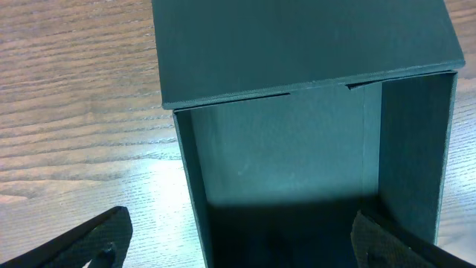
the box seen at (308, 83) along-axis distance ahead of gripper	8.0 cm.
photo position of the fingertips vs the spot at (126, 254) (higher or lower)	Higher.
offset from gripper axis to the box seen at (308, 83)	4.4 cm to the right; 3.4 cm up.
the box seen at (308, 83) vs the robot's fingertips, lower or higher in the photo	Higher.
